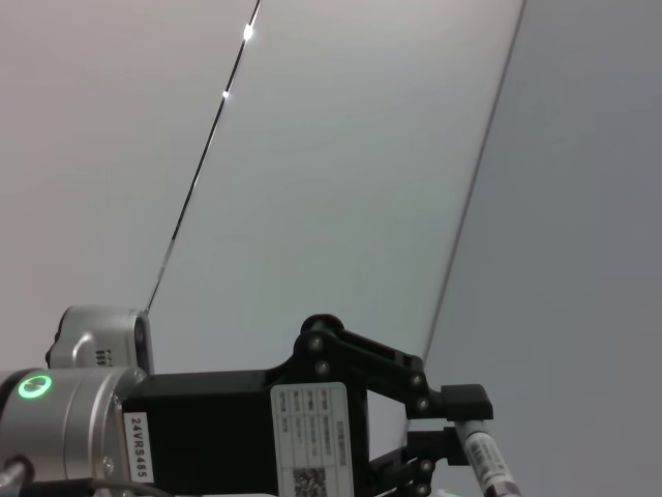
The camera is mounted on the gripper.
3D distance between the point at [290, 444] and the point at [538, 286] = 53.1cm
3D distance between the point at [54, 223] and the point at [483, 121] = 55.9cm
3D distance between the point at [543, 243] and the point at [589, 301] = 10.0cm
